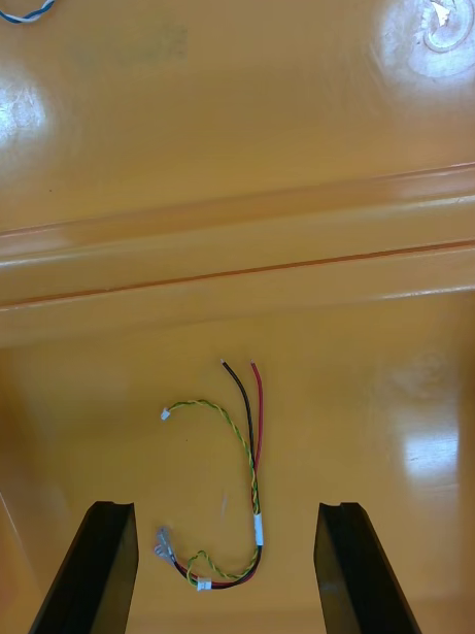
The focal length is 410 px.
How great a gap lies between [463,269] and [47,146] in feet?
0.575

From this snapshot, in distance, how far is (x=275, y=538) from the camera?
9.85 inches

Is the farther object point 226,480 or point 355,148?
point 226,480

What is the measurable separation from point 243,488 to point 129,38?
232mm

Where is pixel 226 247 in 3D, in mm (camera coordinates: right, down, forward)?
(-4, -22, 128)

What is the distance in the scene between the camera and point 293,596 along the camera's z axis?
26.6cm

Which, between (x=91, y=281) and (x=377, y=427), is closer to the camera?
(x=91, y=281)

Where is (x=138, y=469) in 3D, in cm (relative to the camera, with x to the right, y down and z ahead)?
(-5.7, 8.8, 23.4)

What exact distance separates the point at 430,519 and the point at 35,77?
311 millimetres

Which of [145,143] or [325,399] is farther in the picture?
[325,399]

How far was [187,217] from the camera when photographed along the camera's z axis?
6.55 inches

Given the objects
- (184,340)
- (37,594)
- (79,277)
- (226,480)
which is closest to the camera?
(79,277)

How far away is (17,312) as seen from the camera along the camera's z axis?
0.446 feet

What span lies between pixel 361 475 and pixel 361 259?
6.10 inches

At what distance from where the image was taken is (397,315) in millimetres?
202

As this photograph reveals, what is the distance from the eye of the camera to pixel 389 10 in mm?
162

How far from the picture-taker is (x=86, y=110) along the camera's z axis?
6.86 inches

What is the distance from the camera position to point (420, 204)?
12.3 cm

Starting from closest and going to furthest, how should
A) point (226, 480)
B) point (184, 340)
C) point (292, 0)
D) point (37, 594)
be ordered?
1. point (292, 0)
2. point (184, 340)
3. point (226, 480)
4. point (37, 594)

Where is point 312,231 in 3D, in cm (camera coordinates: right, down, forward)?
(2.3, -2.6, 12.6)

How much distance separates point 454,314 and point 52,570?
28.9cm

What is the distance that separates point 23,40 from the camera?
16.6cm

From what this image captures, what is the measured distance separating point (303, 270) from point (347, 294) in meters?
0.017
